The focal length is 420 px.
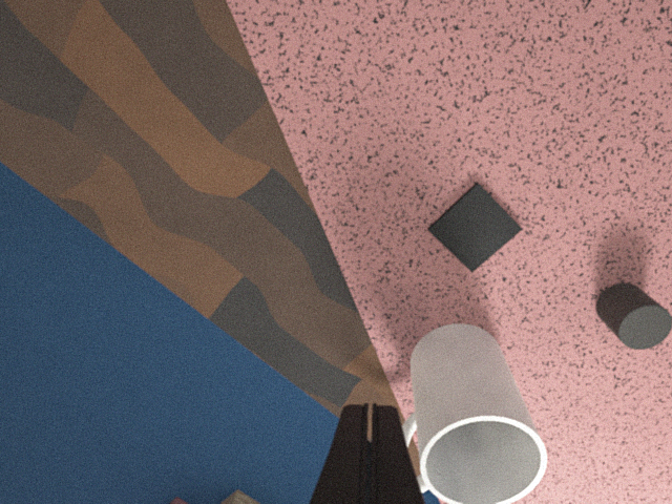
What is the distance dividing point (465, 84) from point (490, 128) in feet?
0.106

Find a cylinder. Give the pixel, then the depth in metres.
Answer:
[633,316], 0.267 metres

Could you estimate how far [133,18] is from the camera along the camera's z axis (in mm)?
266

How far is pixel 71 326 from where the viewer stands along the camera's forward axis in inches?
50.62

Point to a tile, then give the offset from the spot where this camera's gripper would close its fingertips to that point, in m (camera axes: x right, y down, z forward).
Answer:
[475,227], offset (0.089, -0.057, 0.183)

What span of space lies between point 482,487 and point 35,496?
1.867m

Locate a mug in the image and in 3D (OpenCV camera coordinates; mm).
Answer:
[463, 393], at (78, 86, 251)

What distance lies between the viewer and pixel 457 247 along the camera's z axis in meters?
0.293

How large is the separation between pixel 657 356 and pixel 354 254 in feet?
0.842

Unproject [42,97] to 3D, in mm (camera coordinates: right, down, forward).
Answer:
(-186, -99, 290)

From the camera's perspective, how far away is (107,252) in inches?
46.60

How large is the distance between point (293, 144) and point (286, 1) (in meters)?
0.082

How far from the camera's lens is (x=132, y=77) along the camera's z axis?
27.9 centimetres

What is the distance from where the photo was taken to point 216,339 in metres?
1.257

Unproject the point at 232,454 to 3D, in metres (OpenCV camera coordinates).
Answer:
(-0.333, 0.662, 1.423)

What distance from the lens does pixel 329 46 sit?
25.9cm

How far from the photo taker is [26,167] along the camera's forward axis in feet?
1.016
